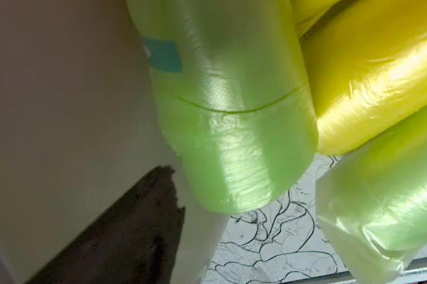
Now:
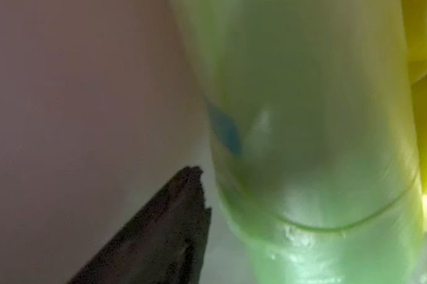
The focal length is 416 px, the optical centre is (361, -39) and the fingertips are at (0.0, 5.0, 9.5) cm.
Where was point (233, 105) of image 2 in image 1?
[176, 31]
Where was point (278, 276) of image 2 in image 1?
[215, 164]
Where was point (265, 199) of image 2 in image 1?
[197, 99]
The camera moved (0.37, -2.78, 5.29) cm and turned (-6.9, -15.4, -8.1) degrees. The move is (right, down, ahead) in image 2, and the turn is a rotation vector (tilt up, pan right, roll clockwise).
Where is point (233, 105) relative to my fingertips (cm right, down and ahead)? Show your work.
Same point in image 1: (176, 31)
Lens distortion: small
Without the rotation = (176, 31) rotated by (6.9, 15.4, 8.1) degrees = (295, -40)
Disparity in y = -40 − 105 = -145 px
Pixels from centre = -40 − (-39) = -1 px
Depth = (focal length × move down − pixels from centre × move ahead) ÷ disparity = (416 × (-2.78) − (-1) × 5.29) ÷ (-145) = (-1156.48 − (-5.29)) ÷ (-145) = -1151.19 ÷ (-145) = 7.9 cm
Right of the camera = (x − centre x) × depth ÷ focal length = (233 − 361) × 7.9 ÷ 416 = -2.4 cm
Down from the camera = (y − centre y) × depth ÷ focal length = (105 − (-39)) × 7.9 ÷ 416 = 2.7 cm
Offset = (right, down, depth) − fingertips = (-2.4, 2.7, 7.9) − (0.0, 5.0, 9.5) = (-2.4, -2.3, -1.6) cm
Between the fingers? no
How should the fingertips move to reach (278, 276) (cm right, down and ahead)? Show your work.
Same point in image 1: (215, 164)
Lens distortion: small
Without the rotation = (215, 164) rotated by (6.9, 15.4, 8.1) degrees = (315, 83)
Disparity in y = 83 − 276 = -193 px
Pixels from centre = 83 − (-39) = 122 px
Depth = (focal length × move down − pixels from centre × move ahead) ÷ disparity = (416 × (-2.78) − 122 × 5.29) ÷ (-193) = (-1156.48 − 645.38) ÷ (-193) = -1801.86 ÷ (-193) = 9.3 cm
Right of the camera ≈ -1.9 cm
Down from the camera ≈ 6.7 cm
Offset = (right, down, depth) − fingertips = (-1.9, 6.7, 9.3) − (0.0, 5.0, 9.5) = (-1.9, 1.7, -0.2) cm
Between the fingers? maybe
